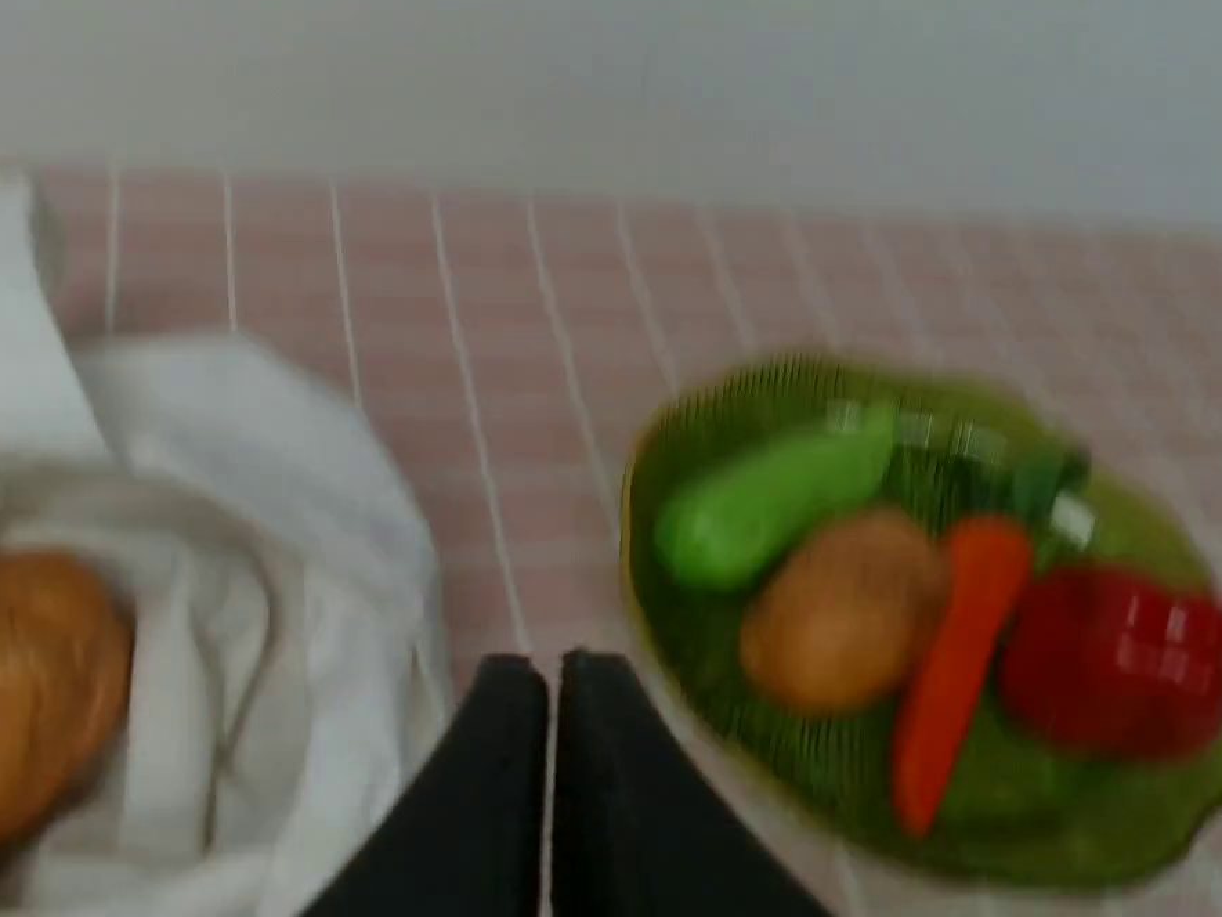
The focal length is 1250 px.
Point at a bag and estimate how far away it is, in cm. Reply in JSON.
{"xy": [159, 455], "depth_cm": 32.3}
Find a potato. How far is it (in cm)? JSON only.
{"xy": [841, 621], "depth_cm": 41.9}
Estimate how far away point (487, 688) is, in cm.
10.5
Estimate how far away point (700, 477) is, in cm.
48.8
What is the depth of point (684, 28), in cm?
53.8
